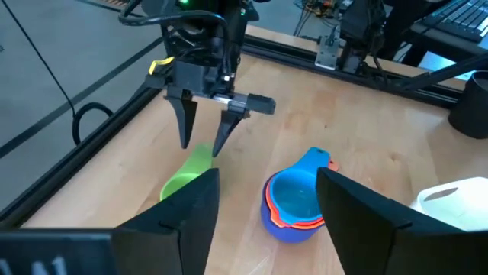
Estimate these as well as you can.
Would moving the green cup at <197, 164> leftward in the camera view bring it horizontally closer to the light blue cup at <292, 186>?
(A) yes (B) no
(B) no
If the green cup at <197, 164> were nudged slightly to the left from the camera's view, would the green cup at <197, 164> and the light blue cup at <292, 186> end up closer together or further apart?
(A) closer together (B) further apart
(B) further apart
